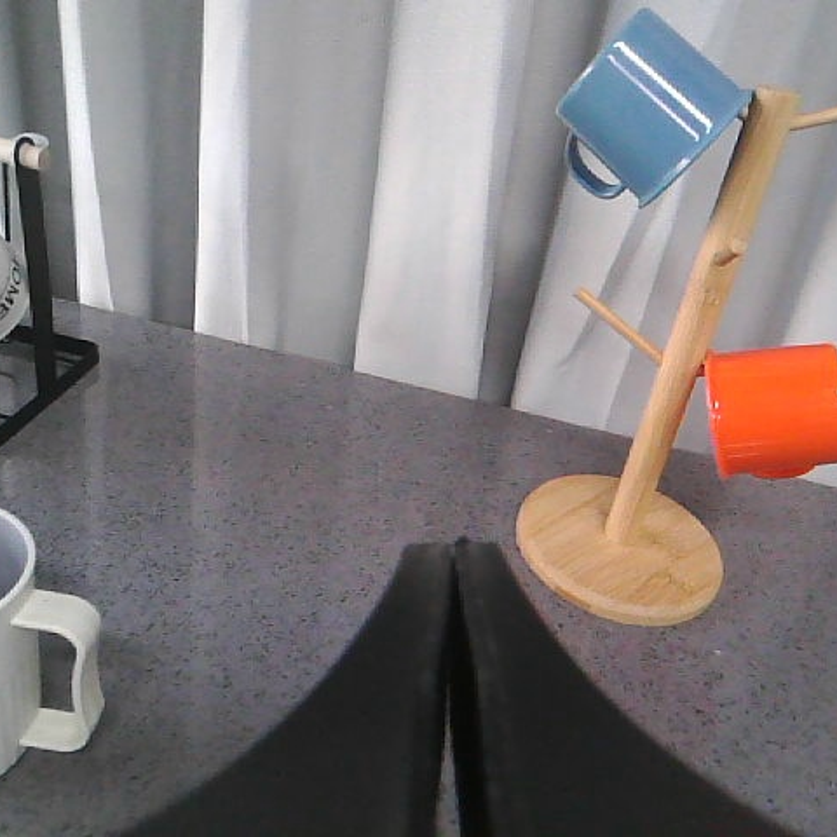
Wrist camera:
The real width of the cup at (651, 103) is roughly 3.6in.
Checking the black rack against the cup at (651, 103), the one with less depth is the cup.
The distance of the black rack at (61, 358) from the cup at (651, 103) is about 17.8in.
